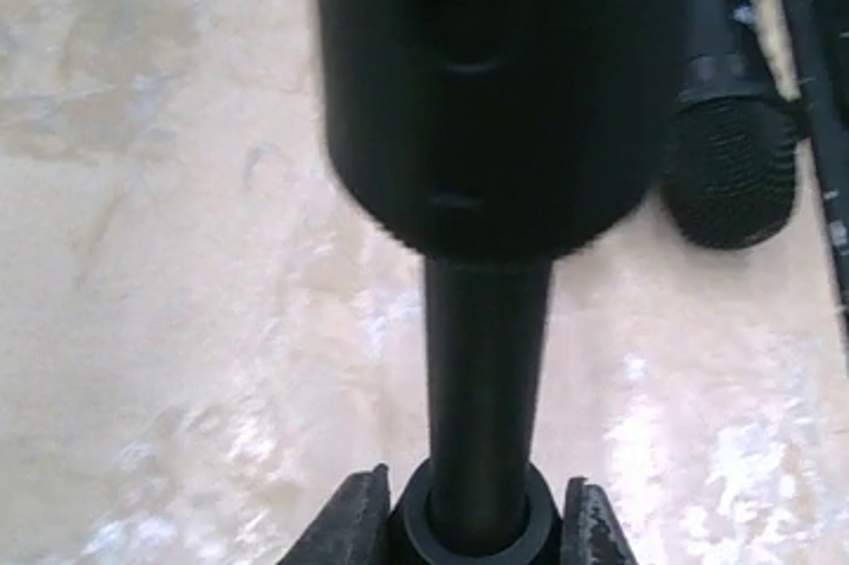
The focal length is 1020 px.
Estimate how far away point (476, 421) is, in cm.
10.6
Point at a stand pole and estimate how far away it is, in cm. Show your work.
Location: (485, 367)
Edge pixels: (429, 408), (535, 408)
Span in the image = 535 - 429 = 106 px
Actual span ≈ 1.1 cm
Depth = focal length * actual span / span in the image = 1020 * 1.1 / 106 = 10.6 cm
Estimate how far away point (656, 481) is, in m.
0.297
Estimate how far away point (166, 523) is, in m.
0.270
